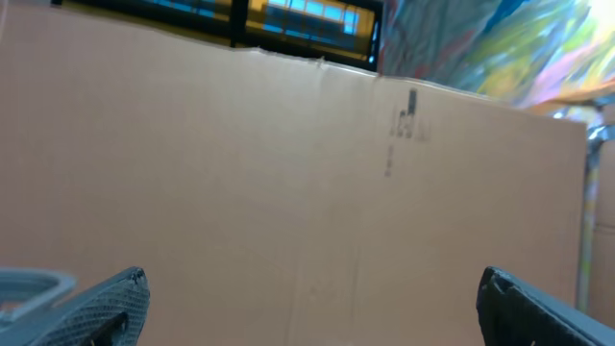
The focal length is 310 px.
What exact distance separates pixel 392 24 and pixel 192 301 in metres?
2.546

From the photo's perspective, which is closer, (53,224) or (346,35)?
(53,224)

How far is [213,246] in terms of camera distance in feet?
2.175

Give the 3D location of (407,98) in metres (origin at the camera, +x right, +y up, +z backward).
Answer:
(0.246, 0.189, -0.780)

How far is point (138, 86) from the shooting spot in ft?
2.136

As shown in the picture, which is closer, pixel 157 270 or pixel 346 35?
pixel 157 270

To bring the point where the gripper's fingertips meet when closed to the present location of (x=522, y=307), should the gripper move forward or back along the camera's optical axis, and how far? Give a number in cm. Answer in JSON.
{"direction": "back", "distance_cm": 2.0}

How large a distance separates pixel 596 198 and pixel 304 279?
916 mm

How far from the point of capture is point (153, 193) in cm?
64.5

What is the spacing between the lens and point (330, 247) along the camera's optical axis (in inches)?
28.20

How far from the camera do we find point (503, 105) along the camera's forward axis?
2.764 ft

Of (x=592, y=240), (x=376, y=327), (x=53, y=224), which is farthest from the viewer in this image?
(x=592, y=240)

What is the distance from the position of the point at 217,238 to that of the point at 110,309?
24.34 inches

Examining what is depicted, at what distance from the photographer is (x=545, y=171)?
0.859 metres

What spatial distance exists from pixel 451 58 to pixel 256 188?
1657mm

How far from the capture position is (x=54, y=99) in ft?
2.020

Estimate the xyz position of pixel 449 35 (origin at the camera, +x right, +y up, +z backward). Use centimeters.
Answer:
(85.0, 84.7, -188.6)

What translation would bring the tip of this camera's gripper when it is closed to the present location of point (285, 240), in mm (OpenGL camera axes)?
(-52, -114, -601)

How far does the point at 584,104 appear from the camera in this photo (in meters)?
1.062

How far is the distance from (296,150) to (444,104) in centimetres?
40.7

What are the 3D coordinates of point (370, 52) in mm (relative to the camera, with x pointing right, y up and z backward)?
(443, 887, -2268)

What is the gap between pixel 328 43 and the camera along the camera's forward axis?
7.221 feet

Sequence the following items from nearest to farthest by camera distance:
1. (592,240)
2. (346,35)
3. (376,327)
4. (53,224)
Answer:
(53,224) → (376,327) → (592,240) → (346,35)

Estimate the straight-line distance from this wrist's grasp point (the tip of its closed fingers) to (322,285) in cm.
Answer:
65.1

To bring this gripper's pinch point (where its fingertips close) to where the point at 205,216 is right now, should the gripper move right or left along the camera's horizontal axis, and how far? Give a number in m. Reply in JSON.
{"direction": "left", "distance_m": 0.221}

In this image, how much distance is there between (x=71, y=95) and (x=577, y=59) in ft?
5.386

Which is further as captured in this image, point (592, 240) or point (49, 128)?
point (592, 240)
